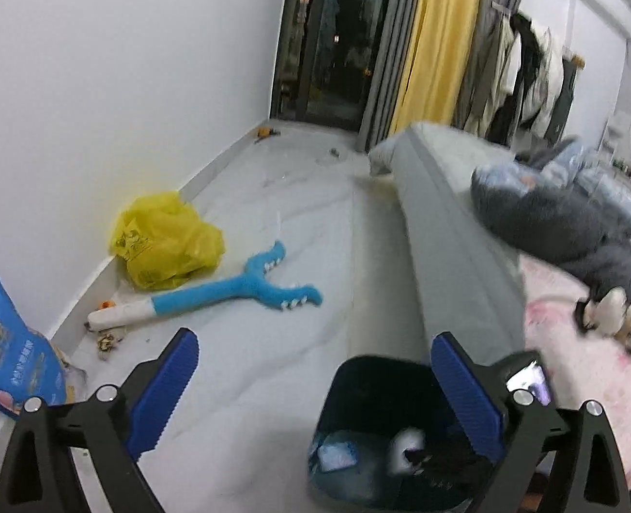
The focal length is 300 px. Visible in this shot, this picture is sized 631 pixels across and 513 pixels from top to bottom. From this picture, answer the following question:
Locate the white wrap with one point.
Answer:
(405,447)

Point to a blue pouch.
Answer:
[1, 355]

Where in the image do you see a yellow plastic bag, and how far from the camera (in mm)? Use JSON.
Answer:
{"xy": [165, 241], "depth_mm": 745}

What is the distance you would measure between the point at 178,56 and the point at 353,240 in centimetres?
94.3

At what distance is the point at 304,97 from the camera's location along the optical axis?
210.8cm

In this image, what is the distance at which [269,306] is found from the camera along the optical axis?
82.2 cm

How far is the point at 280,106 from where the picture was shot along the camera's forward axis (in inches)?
86.60

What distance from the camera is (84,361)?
552 mm

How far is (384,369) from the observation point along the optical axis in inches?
16.51

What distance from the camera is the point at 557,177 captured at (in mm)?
540

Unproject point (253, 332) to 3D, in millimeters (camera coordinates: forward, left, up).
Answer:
(746, 159, -198)

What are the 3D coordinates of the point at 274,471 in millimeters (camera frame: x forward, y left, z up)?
(476, 80, -428)

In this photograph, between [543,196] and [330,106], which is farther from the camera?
[330,106]

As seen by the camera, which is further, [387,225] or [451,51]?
[451,51]

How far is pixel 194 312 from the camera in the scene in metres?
0.76

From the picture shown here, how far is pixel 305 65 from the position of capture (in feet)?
6.36

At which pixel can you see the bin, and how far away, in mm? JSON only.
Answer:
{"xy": [378, 394], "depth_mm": 459}

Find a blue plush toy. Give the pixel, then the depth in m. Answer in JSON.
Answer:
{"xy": [235, 287], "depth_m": 0.797}

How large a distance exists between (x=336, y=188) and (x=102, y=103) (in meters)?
1.15

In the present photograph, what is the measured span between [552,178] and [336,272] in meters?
0.72

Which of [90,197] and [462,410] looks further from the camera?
[90,197]

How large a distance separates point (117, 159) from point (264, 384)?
0.71m
